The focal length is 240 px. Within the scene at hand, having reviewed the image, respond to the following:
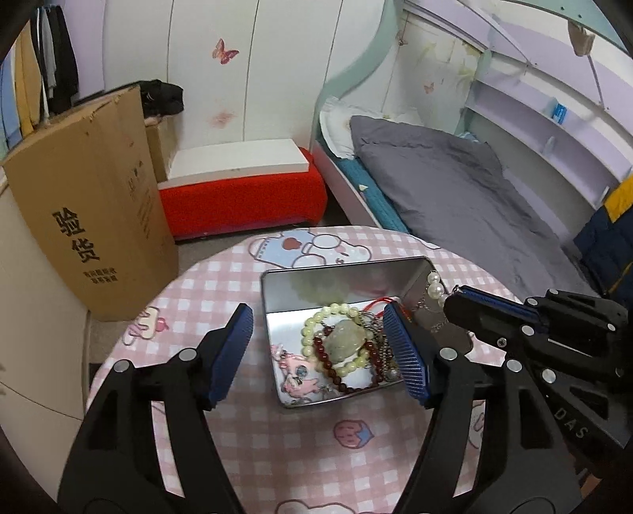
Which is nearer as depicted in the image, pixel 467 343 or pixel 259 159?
pixel 467 343

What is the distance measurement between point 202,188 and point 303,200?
466mm

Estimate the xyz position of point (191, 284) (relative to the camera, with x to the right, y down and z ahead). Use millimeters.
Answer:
(-125, 41, 217)

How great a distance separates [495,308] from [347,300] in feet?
0.468

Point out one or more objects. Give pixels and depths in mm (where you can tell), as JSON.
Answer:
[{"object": "table", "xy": [277, 455]}, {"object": "pale green bead bracelet", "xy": [313, 332]}, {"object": "grey bed quilt", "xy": [455, 186], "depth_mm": 898}, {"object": "shallow rectangular metal tin", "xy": [273, 293], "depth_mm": 185}]

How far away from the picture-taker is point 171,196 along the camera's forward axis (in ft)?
2.827

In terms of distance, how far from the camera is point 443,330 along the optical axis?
16.9cm

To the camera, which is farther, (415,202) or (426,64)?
(426,64)

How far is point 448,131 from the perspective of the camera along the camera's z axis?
1.491 m

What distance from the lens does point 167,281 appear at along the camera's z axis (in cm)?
80.0

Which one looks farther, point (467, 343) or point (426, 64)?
point (426, 64)

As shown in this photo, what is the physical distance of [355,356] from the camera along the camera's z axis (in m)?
0.190

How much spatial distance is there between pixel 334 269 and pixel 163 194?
3.129 feet

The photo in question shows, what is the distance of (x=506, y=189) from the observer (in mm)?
1002

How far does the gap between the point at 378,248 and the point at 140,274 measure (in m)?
0.757

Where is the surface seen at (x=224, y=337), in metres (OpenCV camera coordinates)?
(-0.036, 0.036, 0.084)

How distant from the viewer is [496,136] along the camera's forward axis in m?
1.252

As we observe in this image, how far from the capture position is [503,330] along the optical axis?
8.4 centimetres
